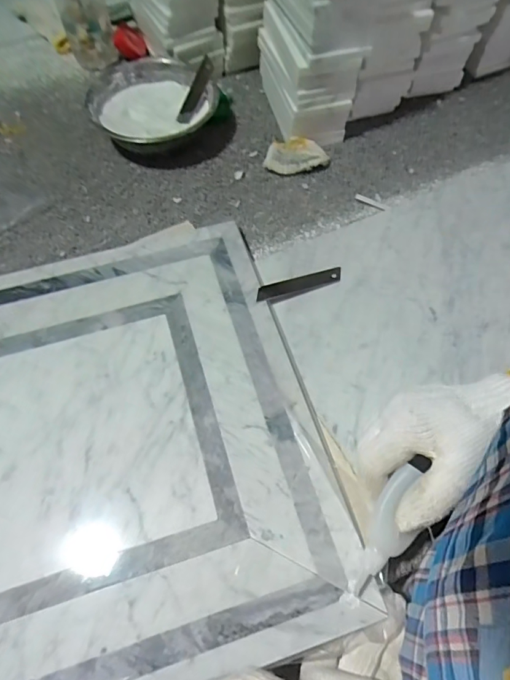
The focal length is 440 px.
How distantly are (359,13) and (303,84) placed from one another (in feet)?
0.29

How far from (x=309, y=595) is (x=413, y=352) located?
237 millimetres

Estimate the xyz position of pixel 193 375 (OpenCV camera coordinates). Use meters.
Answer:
(-0.058, 0.033, 0.408)

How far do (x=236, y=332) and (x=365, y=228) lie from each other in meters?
0.21

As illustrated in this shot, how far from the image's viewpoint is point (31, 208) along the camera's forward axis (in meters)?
0.54

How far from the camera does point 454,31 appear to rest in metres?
0.58

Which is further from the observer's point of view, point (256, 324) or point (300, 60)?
point (300, 60)

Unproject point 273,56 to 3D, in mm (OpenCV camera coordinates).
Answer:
(24, -381, 590)

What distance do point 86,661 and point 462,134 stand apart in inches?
28.40

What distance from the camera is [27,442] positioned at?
37.6 centimetres

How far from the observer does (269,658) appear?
30.4cm

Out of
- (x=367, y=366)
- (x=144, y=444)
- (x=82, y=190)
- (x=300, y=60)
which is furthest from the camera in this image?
(x=82, y=190)

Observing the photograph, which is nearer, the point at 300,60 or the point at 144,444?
the point at 144,444

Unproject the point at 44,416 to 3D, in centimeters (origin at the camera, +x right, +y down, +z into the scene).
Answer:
(-18.6, 6.8, 38.7)

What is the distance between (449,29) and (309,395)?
53.5cm

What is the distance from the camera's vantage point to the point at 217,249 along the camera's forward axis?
0.48 metres

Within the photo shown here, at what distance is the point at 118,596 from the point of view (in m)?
0.32

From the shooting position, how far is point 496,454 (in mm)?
242

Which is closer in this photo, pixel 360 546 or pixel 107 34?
pixel 360 546

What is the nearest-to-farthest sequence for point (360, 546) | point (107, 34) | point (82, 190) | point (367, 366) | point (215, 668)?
point (215, 668) < point (360, 546) < point (367, 366) < point (82, 190) < point (107, 34)

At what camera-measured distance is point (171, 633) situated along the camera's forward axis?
311mm

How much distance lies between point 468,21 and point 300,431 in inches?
23.50

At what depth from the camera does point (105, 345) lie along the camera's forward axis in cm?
42.3
